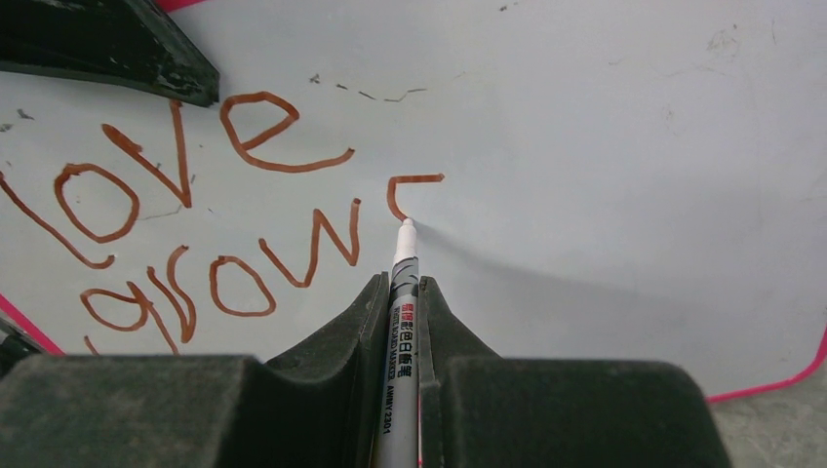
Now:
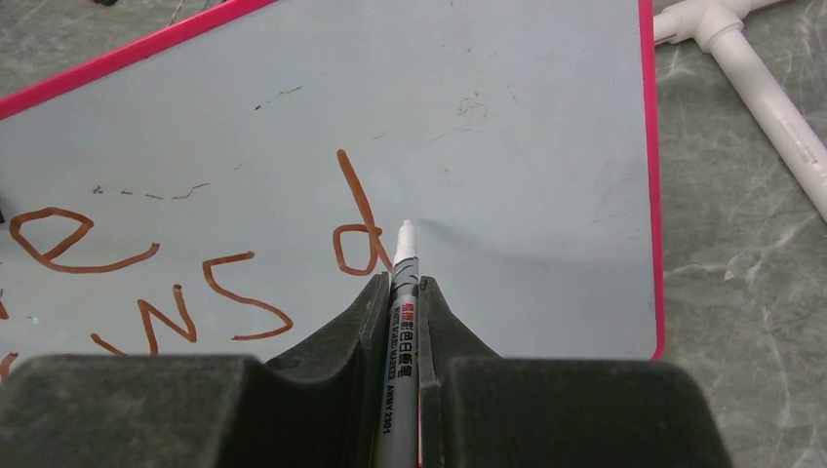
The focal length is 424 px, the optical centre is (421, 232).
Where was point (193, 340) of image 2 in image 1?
[352, 263]
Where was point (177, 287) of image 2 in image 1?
[357, 201]
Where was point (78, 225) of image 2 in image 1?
[284, 116]
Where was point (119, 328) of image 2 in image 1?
[286, 236]
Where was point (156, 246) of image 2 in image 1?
[351, 151]
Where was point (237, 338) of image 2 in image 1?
hidden
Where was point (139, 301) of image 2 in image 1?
[315, 211]
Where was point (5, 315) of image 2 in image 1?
[189, 203]
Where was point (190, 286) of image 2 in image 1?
[369, 202]
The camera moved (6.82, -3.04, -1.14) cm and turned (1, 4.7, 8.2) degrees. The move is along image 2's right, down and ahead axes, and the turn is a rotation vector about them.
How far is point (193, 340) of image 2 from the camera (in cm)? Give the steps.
Match in image 1: (352, 263)
Lens distortion: small
Without the rotation = (352, 263) rotated by (-1, -4.7, -8.2) degrees = (322, 283)
Disparity in x = 322 - 193 = 129 px
Pixels from centre = 322 - 421 = -99 px
Depth = (focal length * move right - pixels from centre * move ahead) / disparity = (424 * 6.82 - (-99) * (-1.14)) / 129 = (2891.68 - 112.86) / 129 = 2778.82 / 129 = 21.5 cm
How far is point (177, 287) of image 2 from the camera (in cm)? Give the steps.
Match in image 1: (357, 201)
Lens distortion: small
Without the rotation = (357, 201) rotated by (-1, -4.7, -8.2) degrees = (318, 220)
Disparity in x = 318 - 177 = 141 px
Pixels from centre = 318 - 421 = -103 px
Depth = (focal length * move right - pixels from centre * move ahead) / disparity = (424 * 6.82 - (-103) * (-1.14)) / 141 = (2891.68 - 117.42) / 141 = 2774.26 / 141 = 19.7 cm
